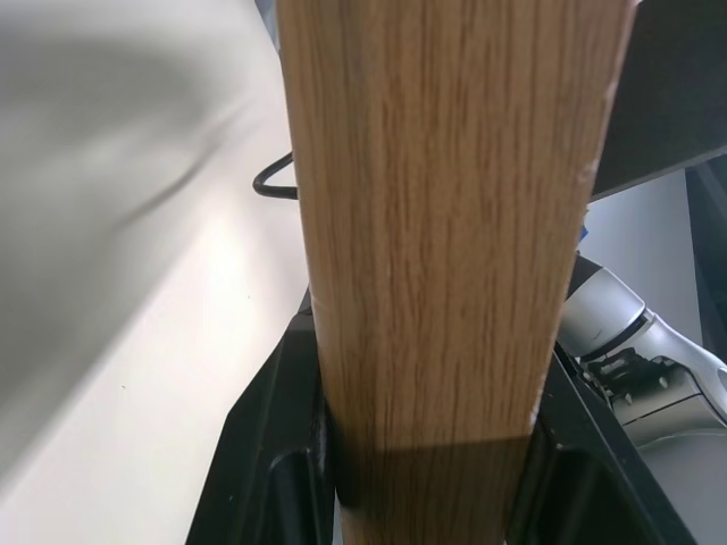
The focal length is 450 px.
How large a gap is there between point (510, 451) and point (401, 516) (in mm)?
20

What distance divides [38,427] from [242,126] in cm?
28.9

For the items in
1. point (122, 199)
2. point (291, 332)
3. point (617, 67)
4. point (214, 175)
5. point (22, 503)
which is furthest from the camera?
point (214, 175)

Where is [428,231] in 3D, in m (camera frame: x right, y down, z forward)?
(0.008, -0.005, 0.054)

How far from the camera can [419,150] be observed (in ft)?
0.169

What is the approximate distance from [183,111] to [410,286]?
0.313 m

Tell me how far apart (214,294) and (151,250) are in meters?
0.052

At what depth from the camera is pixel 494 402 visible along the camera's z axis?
6.0cm

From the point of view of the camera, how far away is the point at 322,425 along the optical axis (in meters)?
0.065

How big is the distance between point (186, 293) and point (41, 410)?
10.6 cm

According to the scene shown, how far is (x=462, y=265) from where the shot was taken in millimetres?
55

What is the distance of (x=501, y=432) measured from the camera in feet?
0.204

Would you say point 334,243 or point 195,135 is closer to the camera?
point 334,243

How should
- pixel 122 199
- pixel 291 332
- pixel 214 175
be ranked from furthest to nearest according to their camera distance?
pixel 214 175 → pixel 122 199 → pixel 291 332

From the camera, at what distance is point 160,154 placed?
0.278 meters

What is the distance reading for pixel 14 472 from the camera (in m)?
0.155

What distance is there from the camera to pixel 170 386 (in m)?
0.231

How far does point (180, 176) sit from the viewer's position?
0.289 m

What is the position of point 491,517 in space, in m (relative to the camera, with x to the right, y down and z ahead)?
(0.020, 0.038, 0.069)

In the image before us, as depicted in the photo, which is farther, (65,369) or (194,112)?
(194,112)

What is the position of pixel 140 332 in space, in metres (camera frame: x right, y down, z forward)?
(-0.112, 0.029, 0.223)

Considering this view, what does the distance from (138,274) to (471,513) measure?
8.52 inches

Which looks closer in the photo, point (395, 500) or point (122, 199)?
point (395, 500)
